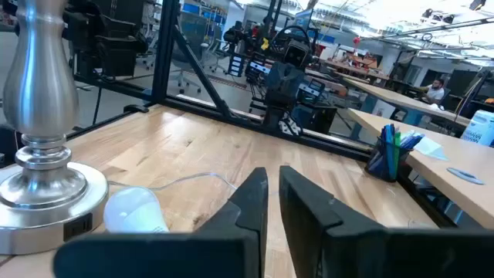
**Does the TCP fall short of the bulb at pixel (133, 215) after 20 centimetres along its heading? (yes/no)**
No

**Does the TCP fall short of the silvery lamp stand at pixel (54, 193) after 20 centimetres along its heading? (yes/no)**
No

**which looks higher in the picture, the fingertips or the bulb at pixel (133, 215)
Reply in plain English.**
The fingertips are higher in the picture.

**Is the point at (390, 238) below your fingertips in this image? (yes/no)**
Yes.

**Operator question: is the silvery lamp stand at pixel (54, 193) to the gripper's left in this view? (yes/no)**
Yes

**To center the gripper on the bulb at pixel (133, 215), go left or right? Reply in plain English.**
Aligning the TCP with the bulb at pixel (133, 215) requires a shift to the left.

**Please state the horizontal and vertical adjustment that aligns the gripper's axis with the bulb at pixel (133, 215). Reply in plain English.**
Aligning the claw with the bulb at pixel (133, 215) in the gripper frame takes 13.1 centimetres to the left and 11.7 centimetres down.

